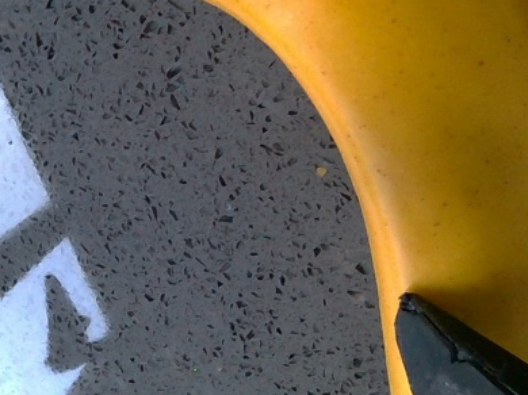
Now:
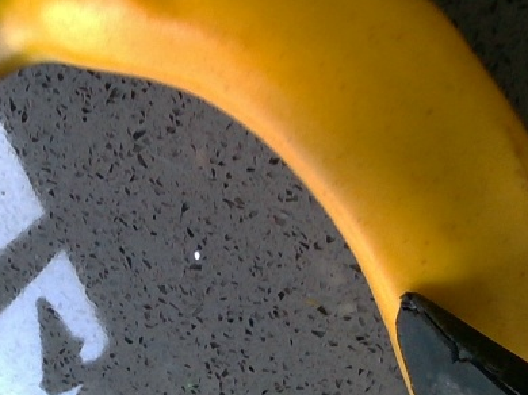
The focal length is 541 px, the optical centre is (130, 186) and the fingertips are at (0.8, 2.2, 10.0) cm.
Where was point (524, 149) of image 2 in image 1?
out of view
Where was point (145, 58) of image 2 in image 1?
out of view
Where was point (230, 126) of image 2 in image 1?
[273, 64]
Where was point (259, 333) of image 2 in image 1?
[290, 292]
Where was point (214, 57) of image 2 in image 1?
out of view
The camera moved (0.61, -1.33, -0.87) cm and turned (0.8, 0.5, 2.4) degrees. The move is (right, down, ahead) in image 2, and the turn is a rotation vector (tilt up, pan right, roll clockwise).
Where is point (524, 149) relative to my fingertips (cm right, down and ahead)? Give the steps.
Match in image 1: out of view, so can't triangulate
Depth by eye ≈ 8.9 cm
Right of the camera = (x - centre x) * depth / focal length = (524 - 130) * 8.9 / 541 = 6.5 cm
Down from the camera = (y - centre y) * depth / focal length = (149 - 186) * 8.9 / 541 = -0.6 cm
Offset = (right, down, depth) - fingertips = (6.5, -0.6, 8.9) - (0.8, 2.2, 10.0) = (5.7, -2.8, -1.1) cm
Between the fingers? no
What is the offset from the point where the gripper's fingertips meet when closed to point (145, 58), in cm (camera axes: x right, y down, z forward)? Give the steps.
Match in image 1: out of view, so can't triangulate
Depth by eye ≈ 10.1 cm
Right of the camera = (x - centre x) * depth / focal length = (145 - 130) * 10.1 / 541 = 0.3 cm
Down from the camera = (y - centre y) * depth / focal length = (58 - 186) * 10.1 / 541 = -2.4 cm
Offset = (right, down, depth) - fingertips = (0.3, -2.4, 10.1) - (0.8, 2.2, 10.0) = (-0.5, -4.6, 0.1) cm
Between the fingers? no
